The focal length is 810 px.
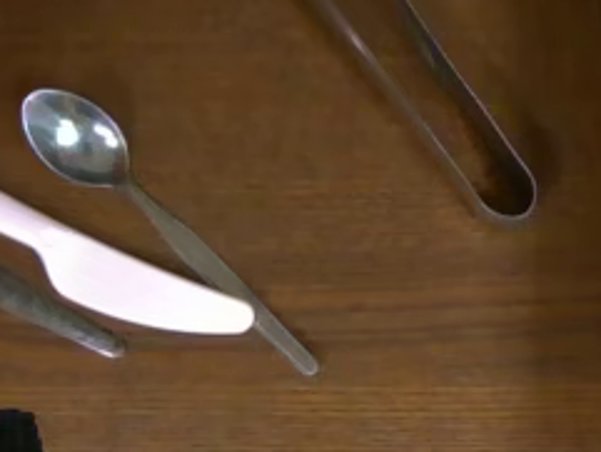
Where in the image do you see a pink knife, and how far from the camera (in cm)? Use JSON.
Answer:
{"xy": [33, 226], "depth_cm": 31.1}

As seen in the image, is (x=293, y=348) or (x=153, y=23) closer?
(x=293, y=348)

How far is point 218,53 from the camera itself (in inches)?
12.40

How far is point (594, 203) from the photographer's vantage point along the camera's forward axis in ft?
0.941

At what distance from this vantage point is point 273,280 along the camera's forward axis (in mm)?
299

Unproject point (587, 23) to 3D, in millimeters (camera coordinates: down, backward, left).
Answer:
(-78, -297, -111)

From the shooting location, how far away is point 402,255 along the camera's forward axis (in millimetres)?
294

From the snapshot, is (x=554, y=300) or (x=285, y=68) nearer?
(x=554, y=300)

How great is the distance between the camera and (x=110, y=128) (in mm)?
305

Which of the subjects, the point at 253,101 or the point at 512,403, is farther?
the point at 253,101

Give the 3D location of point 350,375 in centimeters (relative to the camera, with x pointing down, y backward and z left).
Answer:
(5.2, -29.0, -1.9)

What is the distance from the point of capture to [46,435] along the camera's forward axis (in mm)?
301

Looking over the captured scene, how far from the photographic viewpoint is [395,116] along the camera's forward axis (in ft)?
0.991

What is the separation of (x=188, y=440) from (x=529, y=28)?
0.640ft

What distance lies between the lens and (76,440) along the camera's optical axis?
0.300m

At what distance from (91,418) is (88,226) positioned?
6.7 cm

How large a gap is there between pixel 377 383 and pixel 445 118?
0.326 feet

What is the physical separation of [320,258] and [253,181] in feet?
0.125
